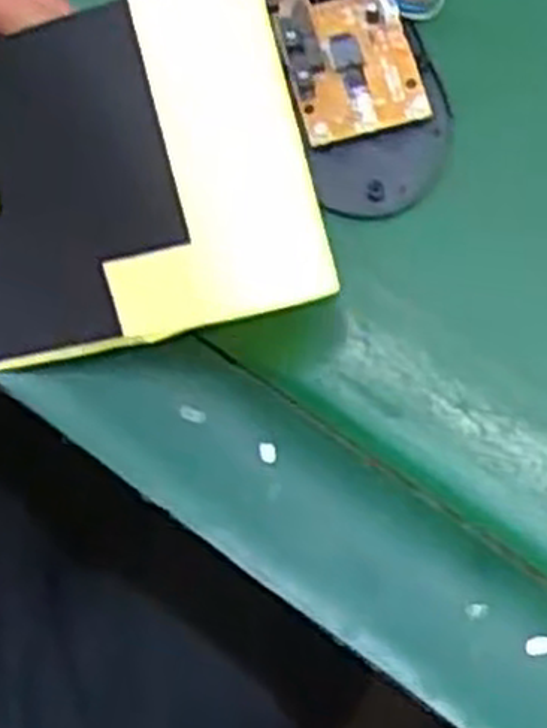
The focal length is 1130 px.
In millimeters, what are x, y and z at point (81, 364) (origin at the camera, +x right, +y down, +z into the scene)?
(-64, 0, 380)

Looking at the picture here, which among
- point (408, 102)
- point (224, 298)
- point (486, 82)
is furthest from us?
point (486, 82)

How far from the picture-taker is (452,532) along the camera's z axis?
355 millimetres

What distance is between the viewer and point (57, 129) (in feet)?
1.162

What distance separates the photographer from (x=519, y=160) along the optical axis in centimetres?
57.3

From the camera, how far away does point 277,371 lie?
37.8 centimetres

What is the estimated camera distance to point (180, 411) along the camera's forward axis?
0.375 m

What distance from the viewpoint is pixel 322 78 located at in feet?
1.301

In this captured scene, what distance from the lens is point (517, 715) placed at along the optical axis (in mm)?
339

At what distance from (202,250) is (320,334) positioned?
0.051 metres

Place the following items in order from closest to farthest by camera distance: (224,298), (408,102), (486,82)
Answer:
(224,298), (408,102), (486,82)

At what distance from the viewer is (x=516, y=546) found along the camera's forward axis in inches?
13.89

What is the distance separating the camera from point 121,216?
352 millimetres

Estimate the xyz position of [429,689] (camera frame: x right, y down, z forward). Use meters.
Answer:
(0.047, 0.098, 0.345)

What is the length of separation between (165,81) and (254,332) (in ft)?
0.292

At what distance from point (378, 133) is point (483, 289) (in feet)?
0.930

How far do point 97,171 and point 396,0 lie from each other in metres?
0.132

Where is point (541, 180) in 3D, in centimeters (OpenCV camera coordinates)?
(14.0, -9.6, 58.0)

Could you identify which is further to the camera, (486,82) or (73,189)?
(486,82)

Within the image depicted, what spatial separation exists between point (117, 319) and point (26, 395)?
45 millimetres

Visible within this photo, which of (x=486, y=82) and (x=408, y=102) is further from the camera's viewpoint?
(x=486, y=82)

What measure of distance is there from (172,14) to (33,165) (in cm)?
7.0
